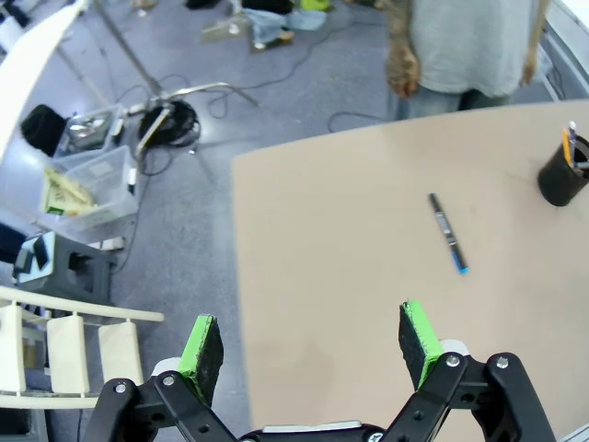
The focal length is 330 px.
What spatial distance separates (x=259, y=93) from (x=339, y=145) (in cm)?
144.2

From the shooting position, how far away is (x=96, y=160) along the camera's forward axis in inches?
65.50

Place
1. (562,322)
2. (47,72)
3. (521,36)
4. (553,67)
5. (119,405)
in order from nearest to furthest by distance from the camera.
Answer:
(119,405) → (562,322) → (521,36) → (553,67) → (47,72)

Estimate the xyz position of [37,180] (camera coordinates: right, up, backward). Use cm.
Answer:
(-194.9, 34.6, -198.3)

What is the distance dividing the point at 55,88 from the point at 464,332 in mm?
3605

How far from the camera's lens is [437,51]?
1.934 ft

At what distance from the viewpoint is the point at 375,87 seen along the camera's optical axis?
5.547 ft

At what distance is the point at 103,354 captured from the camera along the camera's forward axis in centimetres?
122.2

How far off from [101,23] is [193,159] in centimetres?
270.3

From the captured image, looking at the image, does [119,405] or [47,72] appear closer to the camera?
[119,405]

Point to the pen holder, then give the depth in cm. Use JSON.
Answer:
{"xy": [562, 175], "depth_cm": 38.7}

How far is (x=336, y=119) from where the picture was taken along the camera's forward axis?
165.0cm

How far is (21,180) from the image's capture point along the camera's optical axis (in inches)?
80.20

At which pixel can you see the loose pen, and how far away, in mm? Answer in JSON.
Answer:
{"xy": [447, 233], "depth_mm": 455}

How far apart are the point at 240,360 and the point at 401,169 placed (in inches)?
42.52

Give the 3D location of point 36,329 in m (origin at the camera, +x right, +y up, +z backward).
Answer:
(-1.502, -0.602, -1.461)

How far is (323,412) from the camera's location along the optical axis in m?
0.40

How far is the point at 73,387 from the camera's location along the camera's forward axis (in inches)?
36.82
